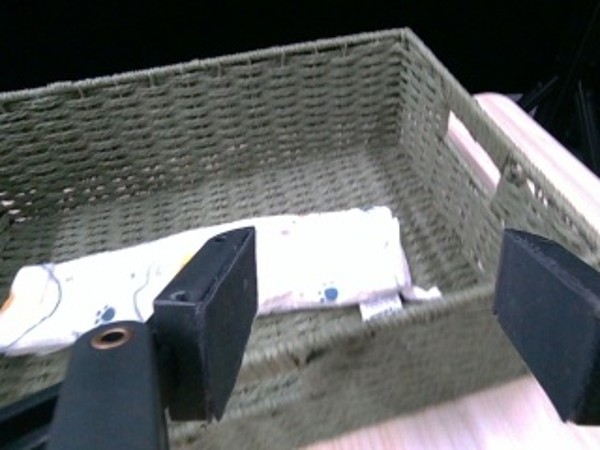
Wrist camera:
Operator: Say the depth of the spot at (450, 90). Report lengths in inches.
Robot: Roughly 11.3 in.
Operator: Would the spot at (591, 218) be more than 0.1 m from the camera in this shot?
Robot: Yes
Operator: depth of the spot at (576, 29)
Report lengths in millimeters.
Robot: Close to 1050 mm.
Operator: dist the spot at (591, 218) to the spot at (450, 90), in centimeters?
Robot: Around 18.7 cm.
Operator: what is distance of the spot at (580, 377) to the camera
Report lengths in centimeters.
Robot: 6.8 cm from the camera.
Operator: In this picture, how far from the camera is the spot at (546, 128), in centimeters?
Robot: The spot at (546, 128) sits about 121.5 cm away.
